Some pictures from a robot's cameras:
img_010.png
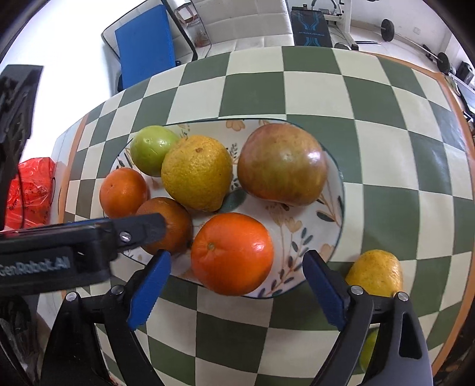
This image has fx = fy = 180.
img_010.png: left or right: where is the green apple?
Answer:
left
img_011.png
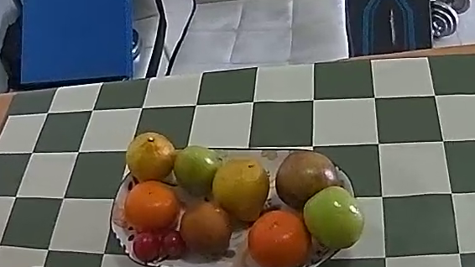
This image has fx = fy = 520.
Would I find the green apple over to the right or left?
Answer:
right
